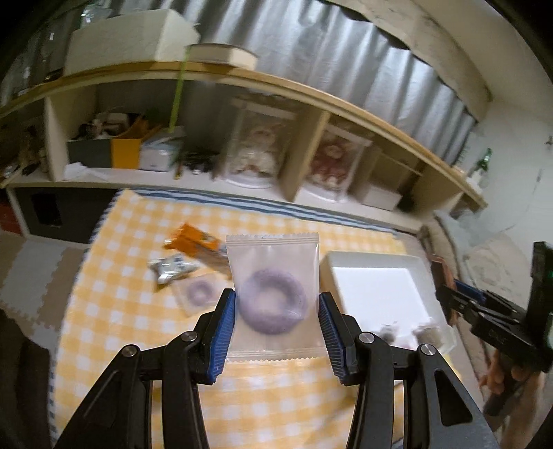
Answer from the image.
Query: dist the surface at column 155, row 259 to the surface at column 346, row 123 in centimeters?
Result: 55 centimeters
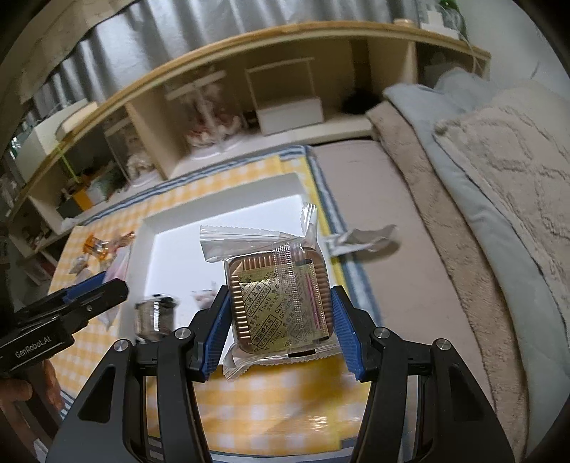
Query: dist the surface at column 390, row 199 to the surface at column 177, row 199 in centimeters?
Result: 43 centimeters
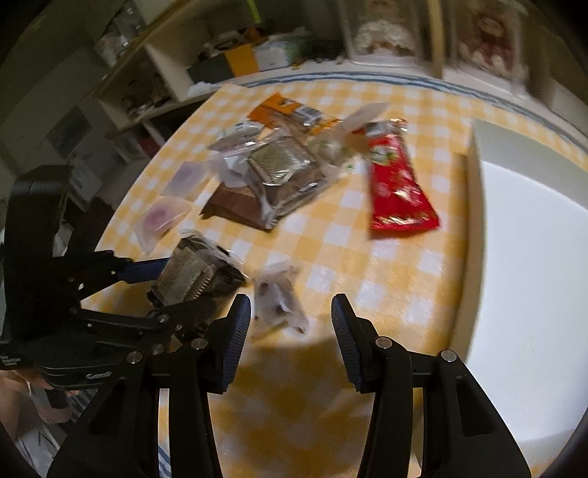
Query: dist the surface at column 154, row 73 to the surface at column 298, row 309 in centimeters?
Result: 112 centimeters
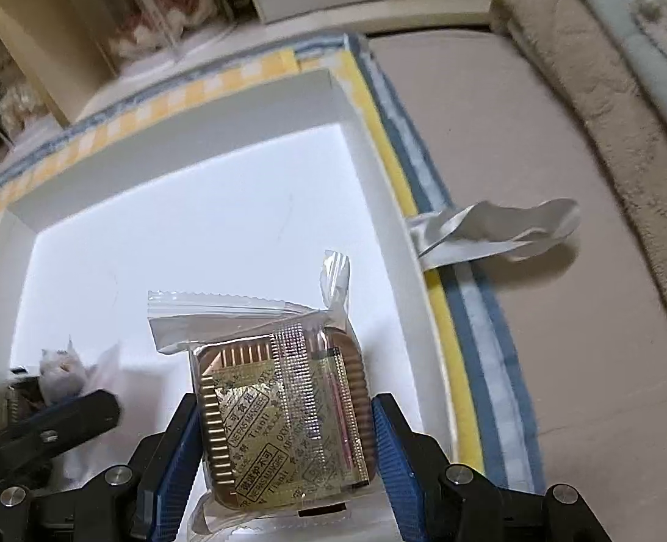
Query: dist the surface at column 491, row 475 to the surface at column 433, row 65 in centimeters?
Result: 35 centimeters
